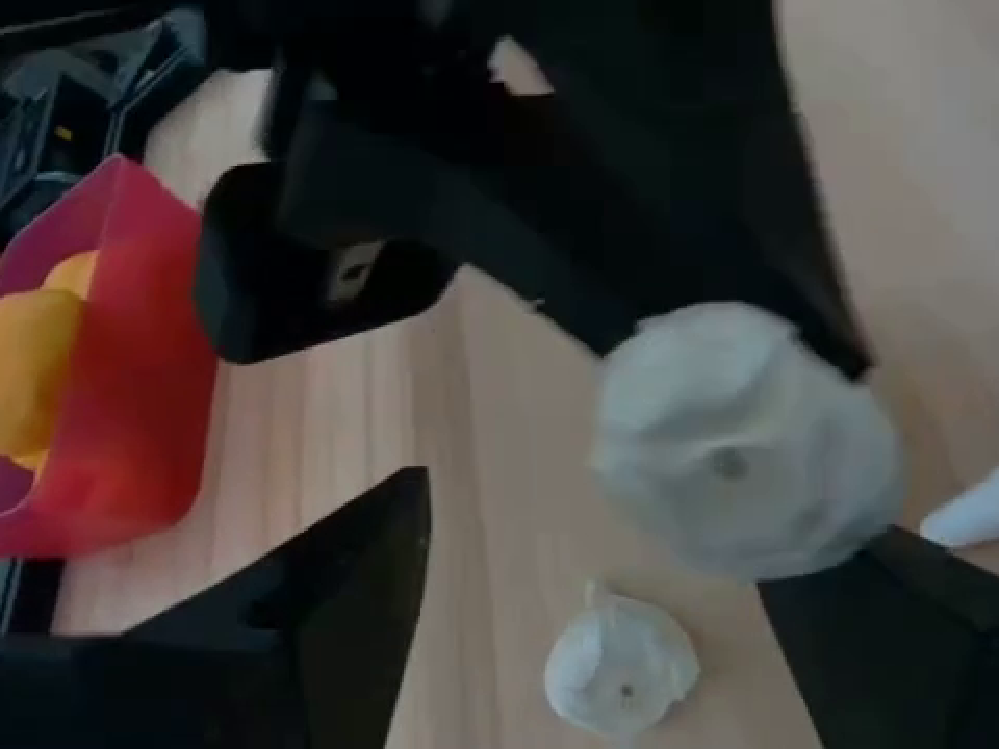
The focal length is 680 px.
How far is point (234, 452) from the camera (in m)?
0.313
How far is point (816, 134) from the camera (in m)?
0.198
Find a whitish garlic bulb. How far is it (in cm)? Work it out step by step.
Position in the image: (623, 664)
Opposite edges: (563, 634), (676, 701)
Apparent size = sqrt((676 - 563)**2 + (701 - 634)**2) = 131 px
Actual size ~ 3.2 cm
Distance from the camera = focal length * actual size / apparent size = 680 * 3.2 / 131 = 16.6 cm
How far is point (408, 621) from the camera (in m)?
0.088
